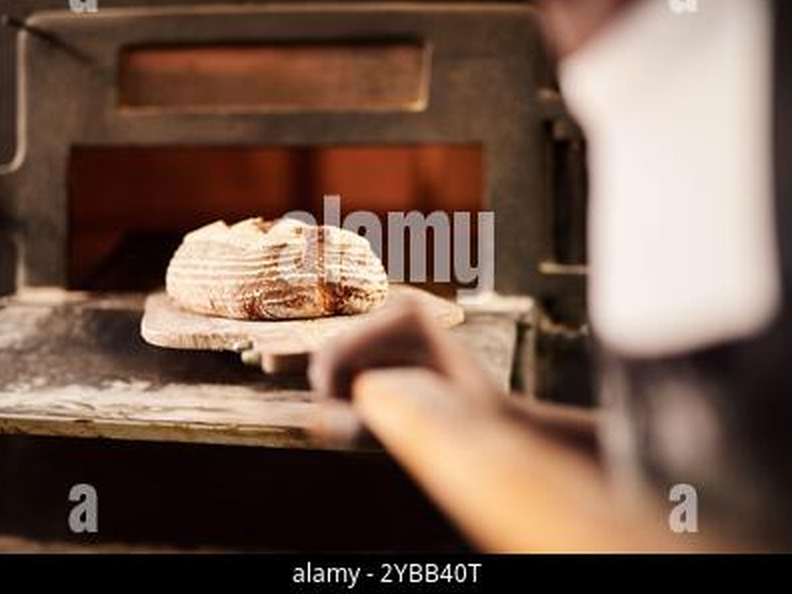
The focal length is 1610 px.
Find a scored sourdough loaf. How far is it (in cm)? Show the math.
Position in the image: (275, 271)
Edges: (169, 269), (387, 277)
Size in pixels = sqrt((387 - 169)**2 + (277 - 269)**2) = 218 px
Physical size ~ 23.5 cm
Distance = focal length * physical size / size in pixels = 1610 * 23.5 / 218 = 173.6 cm
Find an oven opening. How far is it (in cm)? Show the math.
Position in the image: (257, 187)
Edges: (73, 215), (481, 187)
Size in pixels = sqrt((481 - 73)**2 + (215 - 187)**2) = 409 px
Physical size ~ 66.8 cm
Distance = focal length * physical size / size in pixels = 1610 * 66.8 / 409 = 263.0 cm
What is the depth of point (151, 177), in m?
2.63
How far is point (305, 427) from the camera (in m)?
1.54
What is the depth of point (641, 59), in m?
1.23
